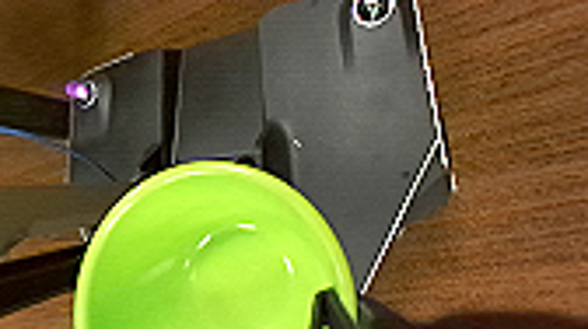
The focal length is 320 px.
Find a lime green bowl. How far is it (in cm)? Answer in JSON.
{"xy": [211, 257], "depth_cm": 16.6}
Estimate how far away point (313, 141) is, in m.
0.436
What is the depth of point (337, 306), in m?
0.109
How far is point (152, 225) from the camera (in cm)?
14.6
